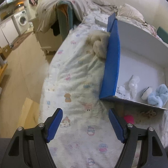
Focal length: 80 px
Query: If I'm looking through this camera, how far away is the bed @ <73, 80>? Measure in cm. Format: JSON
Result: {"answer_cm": 24.7}
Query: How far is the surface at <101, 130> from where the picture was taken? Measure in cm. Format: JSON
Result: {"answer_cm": 18.0}
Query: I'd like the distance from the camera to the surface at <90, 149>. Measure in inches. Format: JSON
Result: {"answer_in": 6.0}
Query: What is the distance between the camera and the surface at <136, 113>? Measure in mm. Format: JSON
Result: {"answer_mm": 204}
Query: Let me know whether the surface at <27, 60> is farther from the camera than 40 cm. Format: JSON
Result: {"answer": true}
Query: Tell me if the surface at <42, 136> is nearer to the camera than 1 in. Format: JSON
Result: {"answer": false}
